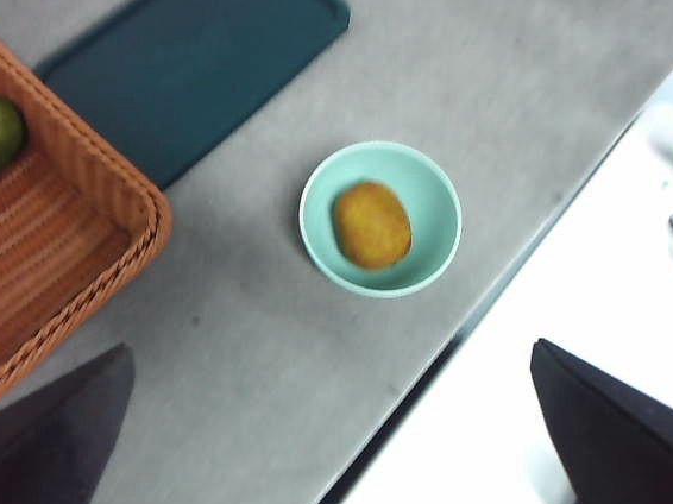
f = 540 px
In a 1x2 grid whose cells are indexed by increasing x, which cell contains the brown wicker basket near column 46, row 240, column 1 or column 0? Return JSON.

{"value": "column 0"}

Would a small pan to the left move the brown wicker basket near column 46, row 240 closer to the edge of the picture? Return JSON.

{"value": "no"}

